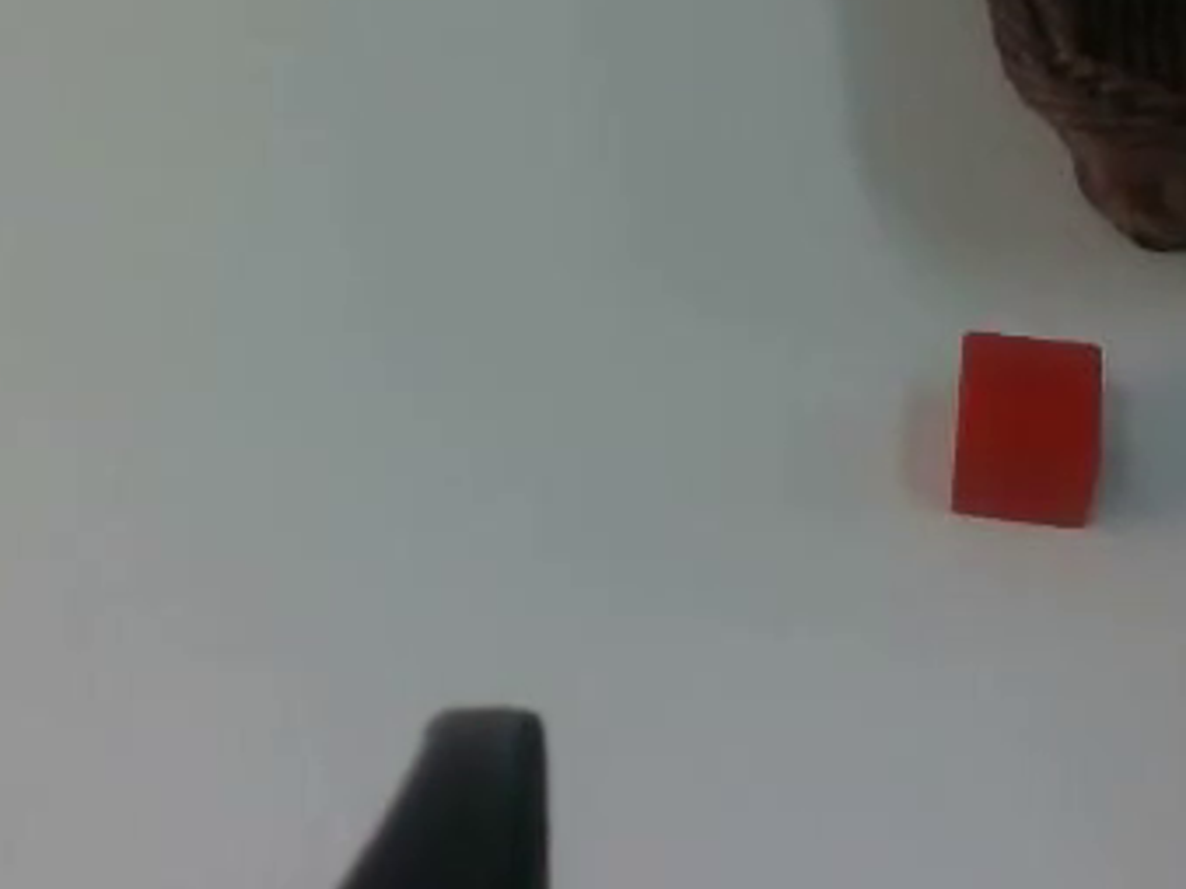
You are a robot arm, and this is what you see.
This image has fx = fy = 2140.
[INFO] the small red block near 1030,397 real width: 28 millimeters.
